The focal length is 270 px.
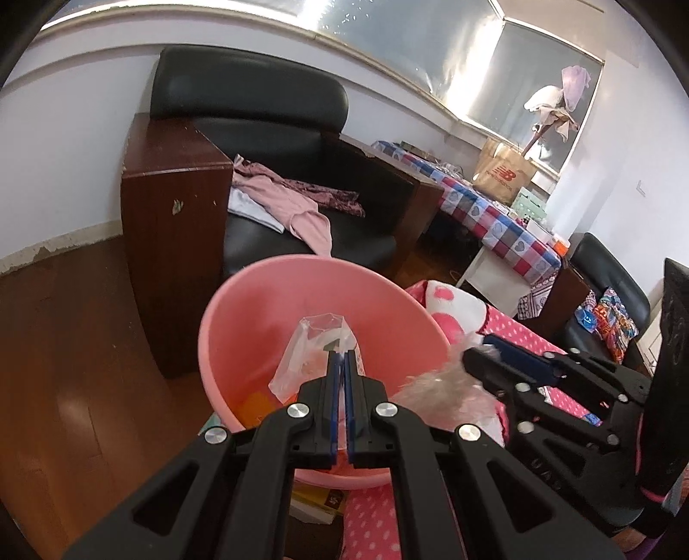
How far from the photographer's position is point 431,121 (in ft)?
5.29

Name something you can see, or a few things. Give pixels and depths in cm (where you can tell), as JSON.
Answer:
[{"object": "clear wrapper", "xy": [316, 349]}, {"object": "pink basin", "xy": [240, 302], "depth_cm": 22.8}]

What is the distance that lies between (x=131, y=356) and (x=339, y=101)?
3.958 ft

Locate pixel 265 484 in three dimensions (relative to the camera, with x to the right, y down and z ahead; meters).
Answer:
(-0.018, 0.045, 0.048)

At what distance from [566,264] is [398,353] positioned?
4.229 feet

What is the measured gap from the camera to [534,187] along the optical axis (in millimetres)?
1480

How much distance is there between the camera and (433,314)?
12.91 inches

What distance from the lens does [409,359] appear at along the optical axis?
0.28 meters

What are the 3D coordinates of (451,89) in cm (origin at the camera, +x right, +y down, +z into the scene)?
(82.5, -154.3, 145.8)

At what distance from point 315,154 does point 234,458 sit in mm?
1049

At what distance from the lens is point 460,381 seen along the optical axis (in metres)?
0.15

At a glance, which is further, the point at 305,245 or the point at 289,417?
the point at 305,245

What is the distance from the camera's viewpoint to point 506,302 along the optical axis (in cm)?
127.1

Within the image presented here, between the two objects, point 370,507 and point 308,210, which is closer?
point 370,507

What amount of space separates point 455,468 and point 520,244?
1383 mm

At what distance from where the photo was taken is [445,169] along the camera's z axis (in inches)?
58.12

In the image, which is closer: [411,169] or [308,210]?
[308,210]

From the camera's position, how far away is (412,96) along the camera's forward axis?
1.31m
